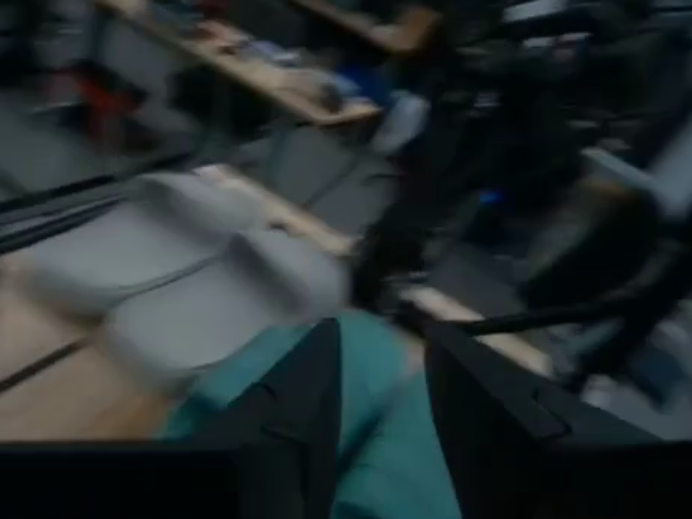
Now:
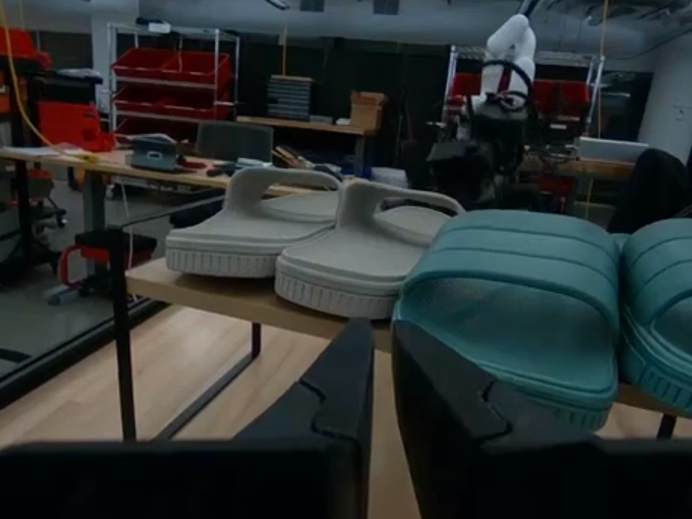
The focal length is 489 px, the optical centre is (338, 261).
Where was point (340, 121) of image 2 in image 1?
[381, 28]
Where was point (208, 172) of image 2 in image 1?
[217, 47]
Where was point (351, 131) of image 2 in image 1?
[383, 47]
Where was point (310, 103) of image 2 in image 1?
out of view
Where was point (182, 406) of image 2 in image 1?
[51, 350]
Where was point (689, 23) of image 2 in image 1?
out of view
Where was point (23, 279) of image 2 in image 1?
[6, 83]
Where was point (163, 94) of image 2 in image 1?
out of view
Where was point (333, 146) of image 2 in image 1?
[363, 53]
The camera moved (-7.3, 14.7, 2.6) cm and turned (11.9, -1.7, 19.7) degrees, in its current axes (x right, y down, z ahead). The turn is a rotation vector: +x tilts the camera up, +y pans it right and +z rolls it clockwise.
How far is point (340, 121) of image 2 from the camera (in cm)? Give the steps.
Same point in image 1: (381, 28)
Lens distortion: small
With the camera's turn undone = (381, 28) rotated by (-11.9, 1.7, -19.7) degrees = (333, 138)
Shift in y = 138 - 121 = 17 px
Pixels from centre = 138 - 261 = -123 px
Depth = (focal length * move down - pixels from centre * move ahead) / shift = (489 * 14.7 - (-123) * 2.6) / 17 = (7188.3 - (-319.8)) / 17 = 7508.1 / 17 = 441.7 cm
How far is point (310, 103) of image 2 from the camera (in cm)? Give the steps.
Same point in image 1: out of view, so can't triangulate
Depth ~ 459.8 cm
